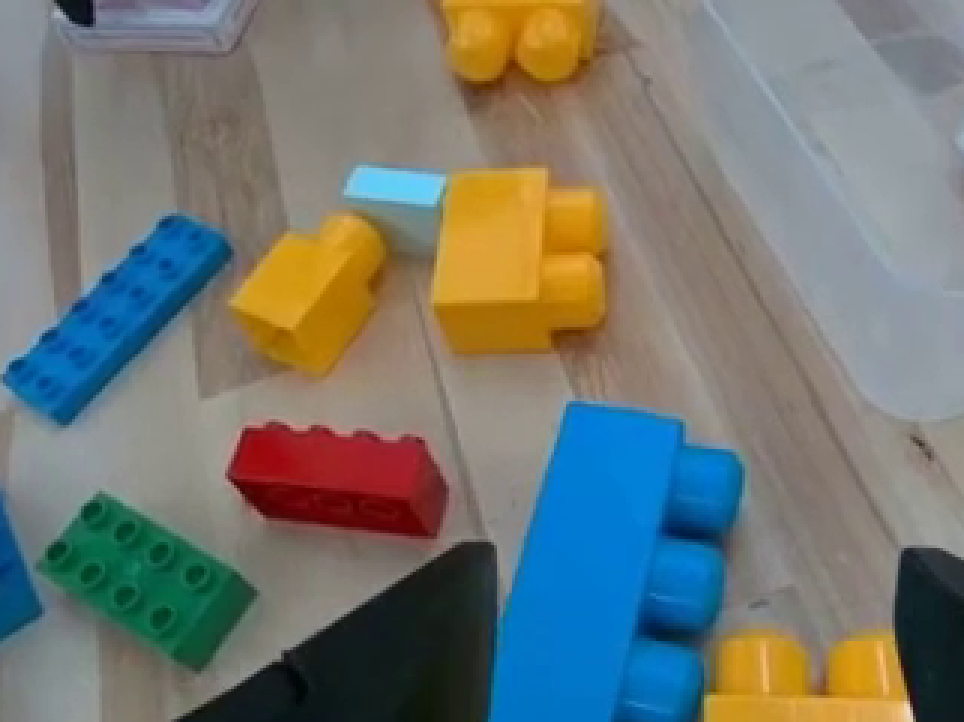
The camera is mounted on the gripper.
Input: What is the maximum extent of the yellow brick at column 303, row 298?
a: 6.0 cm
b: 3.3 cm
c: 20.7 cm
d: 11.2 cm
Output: a
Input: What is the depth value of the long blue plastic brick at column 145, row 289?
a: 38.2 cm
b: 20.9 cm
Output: a
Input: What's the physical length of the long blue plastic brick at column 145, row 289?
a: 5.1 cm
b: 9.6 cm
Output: b
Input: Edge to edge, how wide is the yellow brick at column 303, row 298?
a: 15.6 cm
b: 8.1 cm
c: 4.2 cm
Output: c
